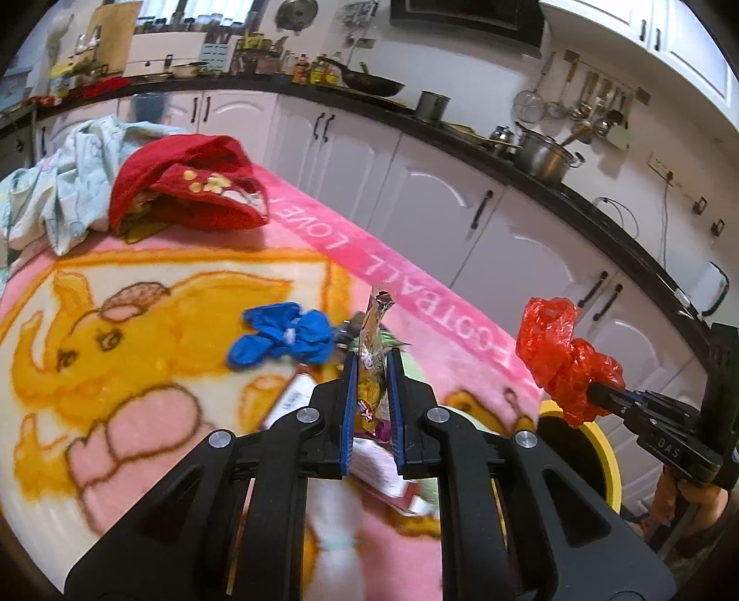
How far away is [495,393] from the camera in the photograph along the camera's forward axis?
279mm

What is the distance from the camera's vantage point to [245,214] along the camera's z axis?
0.979 feet

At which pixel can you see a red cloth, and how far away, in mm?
[185,190], 256 mm

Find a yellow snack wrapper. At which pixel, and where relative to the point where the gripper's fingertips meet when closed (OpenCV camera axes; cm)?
(373,352), offset (0.2, -0.9, -0.7)

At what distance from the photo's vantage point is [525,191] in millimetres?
641

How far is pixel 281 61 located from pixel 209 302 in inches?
75.95

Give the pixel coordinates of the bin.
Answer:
(601,458)

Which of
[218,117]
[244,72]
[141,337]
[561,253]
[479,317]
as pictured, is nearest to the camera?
[141,337]

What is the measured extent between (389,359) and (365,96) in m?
1.253

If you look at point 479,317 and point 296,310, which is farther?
point 479,317

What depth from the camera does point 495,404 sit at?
0.267 metres

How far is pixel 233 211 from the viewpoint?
0.978 feet

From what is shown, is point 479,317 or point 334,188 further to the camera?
point 334,188

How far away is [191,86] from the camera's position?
32.10 inches

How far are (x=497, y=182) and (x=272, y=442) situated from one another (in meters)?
0.815

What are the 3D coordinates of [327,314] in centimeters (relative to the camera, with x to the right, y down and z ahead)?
(-4.3, 2.1, 29.4)

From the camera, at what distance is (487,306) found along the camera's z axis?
2.742 feet

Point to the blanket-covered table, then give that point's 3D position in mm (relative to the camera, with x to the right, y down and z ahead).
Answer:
[139,324], at (-211, 28, 197)

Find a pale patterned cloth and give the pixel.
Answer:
[60,204]

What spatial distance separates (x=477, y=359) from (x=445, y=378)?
6.3 centimetres

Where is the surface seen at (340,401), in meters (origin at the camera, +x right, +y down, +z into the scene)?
(-0.009, 0.033, 0.084)

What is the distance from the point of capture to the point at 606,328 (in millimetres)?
580
